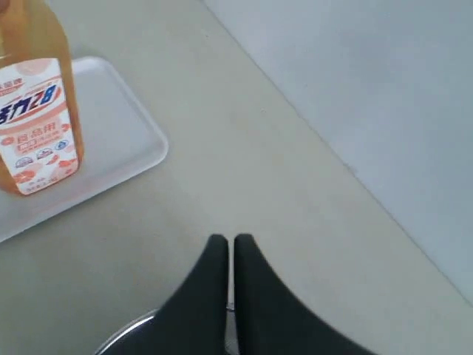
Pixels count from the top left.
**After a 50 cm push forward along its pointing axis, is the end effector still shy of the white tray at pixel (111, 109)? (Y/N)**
N

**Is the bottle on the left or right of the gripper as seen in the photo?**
left

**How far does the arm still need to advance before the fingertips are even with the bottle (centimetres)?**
18.9 cm

